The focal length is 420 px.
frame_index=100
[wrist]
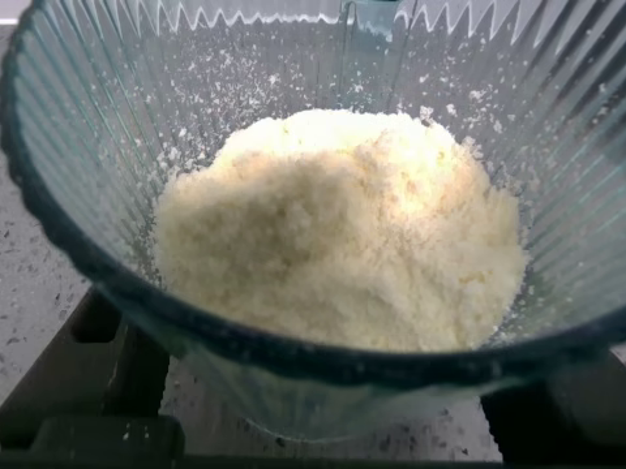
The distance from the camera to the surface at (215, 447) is 14.0 cm.
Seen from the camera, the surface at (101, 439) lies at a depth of 5.9 cm.
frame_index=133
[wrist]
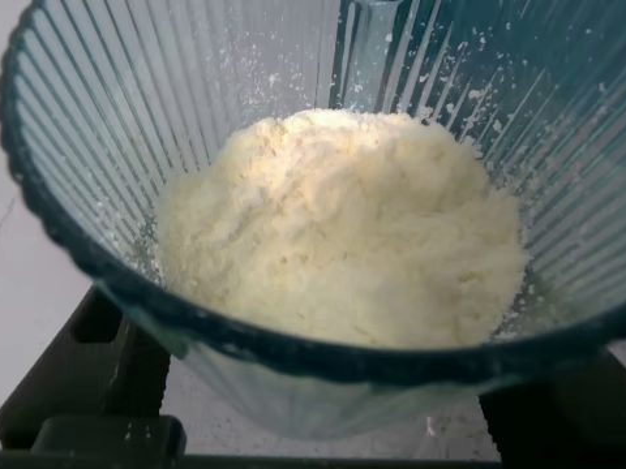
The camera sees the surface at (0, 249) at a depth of 31.5 cm.
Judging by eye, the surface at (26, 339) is 35.5 cm from the camera.
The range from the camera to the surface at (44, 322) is 35.3 cm.
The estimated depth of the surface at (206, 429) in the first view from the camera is 14.4 cm.
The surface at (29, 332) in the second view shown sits 35.3 cm from the camera.
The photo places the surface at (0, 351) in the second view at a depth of 35.2 cm.
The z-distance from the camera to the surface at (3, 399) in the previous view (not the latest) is 14.3 cm.
